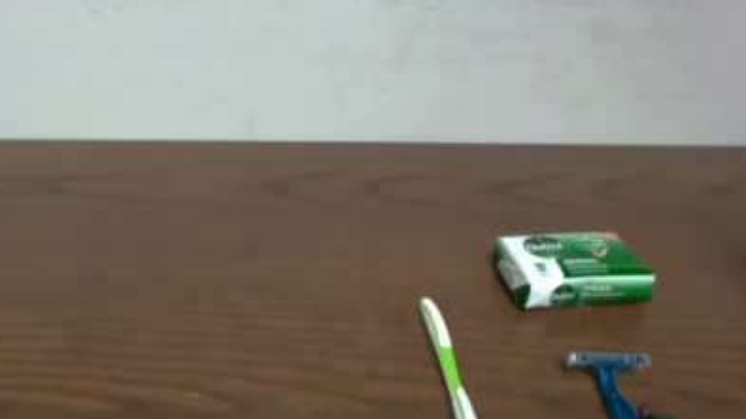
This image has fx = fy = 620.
Estimate the actual length of the green-and-white Dettol soap packet. Use centimetres.
Answer: 9.3 centimeters
